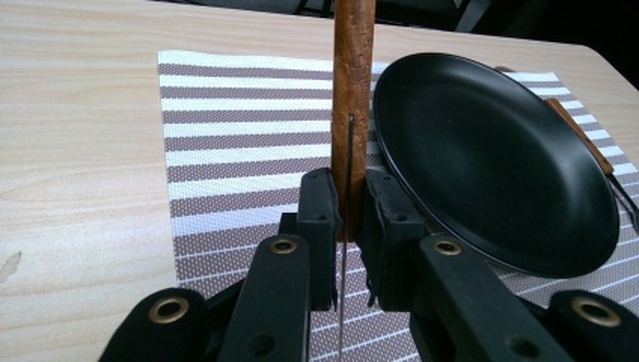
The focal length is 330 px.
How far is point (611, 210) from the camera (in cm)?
25.0
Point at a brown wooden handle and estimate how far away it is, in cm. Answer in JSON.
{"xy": [354, 77], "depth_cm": 9.1}
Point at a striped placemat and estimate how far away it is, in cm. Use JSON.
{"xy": [243, 151], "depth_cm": 21.5}
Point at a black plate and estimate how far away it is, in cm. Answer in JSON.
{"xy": [489, 159], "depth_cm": 27.2}
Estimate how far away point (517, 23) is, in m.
1.301
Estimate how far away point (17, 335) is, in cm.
13.5
